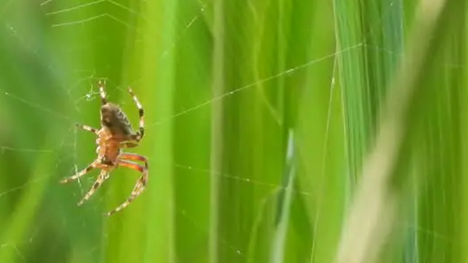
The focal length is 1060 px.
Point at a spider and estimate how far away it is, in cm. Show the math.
Location: (115, 148)
Endpoints: (109, 214), (128, 87)
Apparent size = √((128 - 109)² + (214 - 87)²) = 128 px
Physical size ≈ 1.9 cm
Depth = focal length × physical size / apparent size = 1060 × 1.9 / 128 = 15.7 cm
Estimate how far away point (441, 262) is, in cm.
10.9
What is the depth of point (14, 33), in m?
0.12
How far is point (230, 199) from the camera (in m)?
0.12
